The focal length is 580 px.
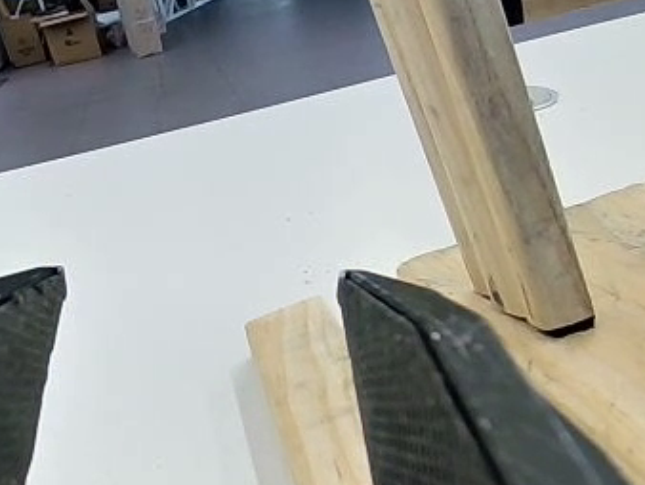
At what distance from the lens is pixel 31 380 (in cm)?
7.8

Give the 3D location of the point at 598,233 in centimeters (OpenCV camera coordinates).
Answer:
(11.1, -0.3, 26.6)

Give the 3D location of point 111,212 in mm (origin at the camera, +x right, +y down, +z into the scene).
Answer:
(-158, -23, 416)

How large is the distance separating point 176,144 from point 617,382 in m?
0.42

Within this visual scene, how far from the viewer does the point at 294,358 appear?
218 millimetres

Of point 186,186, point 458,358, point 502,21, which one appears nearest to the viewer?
point 458,358

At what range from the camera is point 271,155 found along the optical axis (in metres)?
0.47

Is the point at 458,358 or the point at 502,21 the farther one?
the point at 502,21

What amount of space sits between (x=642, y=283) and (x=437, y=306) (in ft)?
0.61

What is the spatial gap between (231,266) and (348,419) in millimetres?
162

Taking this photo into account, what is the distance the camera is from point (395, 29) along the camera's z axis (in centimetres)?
19.9

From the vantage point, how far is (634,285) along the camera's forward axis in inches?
9.18

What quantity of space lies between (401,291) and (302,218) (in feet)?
0.95

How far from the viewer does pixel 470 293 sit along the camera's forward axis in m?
0.24

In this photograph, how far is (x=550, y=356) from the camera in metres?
0.20

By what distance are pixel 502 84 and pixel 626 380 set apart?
0.10m

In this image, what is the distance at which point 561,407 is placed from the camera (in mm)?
185

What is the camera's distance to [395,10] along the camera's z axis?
193mm

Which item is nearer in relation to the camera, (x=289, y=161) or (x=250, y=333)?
(x=250, y=333)

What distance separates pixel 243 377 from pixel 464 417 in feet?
0.64

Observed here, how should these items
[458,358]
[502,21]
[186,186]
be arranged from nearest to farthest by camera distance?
[458,358] < [502,21] < [186,186]

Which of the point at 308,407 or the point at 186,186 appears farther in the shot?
the point at 186,186

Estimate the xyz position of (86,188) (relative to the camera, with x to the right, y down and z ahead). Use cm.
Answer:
(-20.1, -4.7, 46.9)
